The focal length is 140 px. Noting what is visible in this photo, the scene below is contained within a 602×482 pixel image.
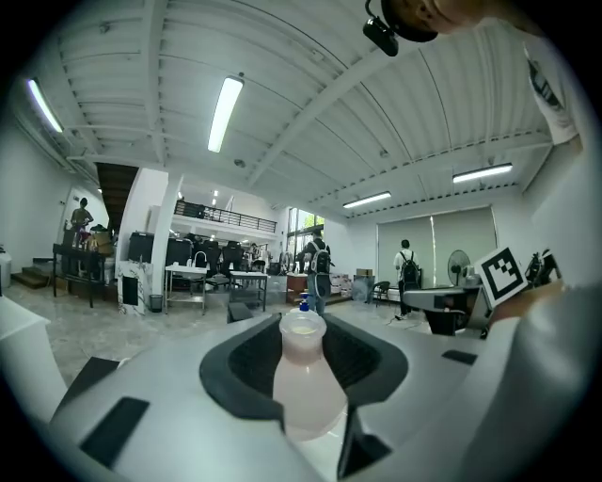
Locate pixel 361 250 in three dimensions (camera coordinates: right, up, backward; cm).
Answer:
(221.9, -30.1, -486.0)

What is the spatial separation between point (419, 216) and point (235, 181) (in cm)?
510.7

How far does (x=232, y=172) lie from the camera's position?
2.851 meters

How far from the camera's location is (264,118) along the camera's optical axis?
1.552 meters

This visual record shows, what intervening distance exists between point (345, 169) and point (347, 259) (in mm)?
3493

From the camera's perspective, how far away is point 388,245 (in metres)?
4.268

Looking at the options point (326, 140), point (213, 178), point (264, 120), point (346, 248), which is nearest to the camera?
point (264, 120)

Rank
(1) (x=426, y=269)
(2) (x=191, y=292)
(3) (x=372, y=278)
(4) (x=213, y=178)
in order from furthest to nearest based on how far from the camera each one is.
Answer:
(3) (x=372, y=278)
(1) (x=426, y=269)
(4) (x=213, y=178)
(2) (x=191, y=292)

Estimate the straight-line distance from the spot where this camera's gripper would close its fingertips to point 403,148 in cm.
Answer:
281.9

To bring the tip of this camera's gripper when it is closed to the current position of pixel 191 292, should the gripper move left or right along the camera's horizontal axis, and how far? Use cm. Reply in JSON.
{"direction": "left", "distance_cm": 205.9}

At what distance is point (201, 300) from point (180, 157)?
2927mm

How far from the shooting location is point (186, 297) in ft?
7.182

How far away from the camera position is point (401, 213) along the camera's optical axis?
3.868 metres

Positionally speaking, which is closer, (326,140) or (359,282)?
(326,140)

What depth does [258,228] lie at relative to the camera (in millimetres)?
5938

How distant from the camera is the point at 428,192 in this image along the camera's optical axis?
108.86 inches

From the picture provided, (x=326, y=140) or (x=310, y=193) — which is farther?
(x=310, y=193)

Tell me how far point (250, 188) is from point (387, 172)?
3037mm

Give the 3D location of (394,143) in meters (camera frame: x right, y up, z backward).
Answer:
(1.473, 1.544, -1.702)

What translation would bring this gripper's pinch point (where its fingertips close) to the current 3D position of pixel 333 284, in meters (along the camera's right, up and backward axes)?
(1.132, -1.388, -4.545)

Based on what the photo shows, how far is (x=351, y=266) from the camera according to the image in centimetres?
508.1

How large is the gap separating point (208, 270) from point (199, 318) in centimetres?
119.1

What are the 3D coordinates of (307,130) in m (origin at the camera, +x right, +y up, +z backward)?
(0.104, 1.632, -1.748)

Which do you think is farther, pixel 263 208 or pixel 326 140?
pixel 263 208

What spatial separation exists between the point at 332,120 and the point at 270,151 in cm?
111.1

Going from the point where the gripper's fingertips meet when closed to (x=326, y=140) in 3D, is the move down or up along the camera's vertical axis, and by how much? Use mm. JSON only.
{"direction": "up", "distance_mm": 1642}

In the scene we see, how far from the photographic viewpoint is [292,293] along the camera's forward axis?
355.2cm
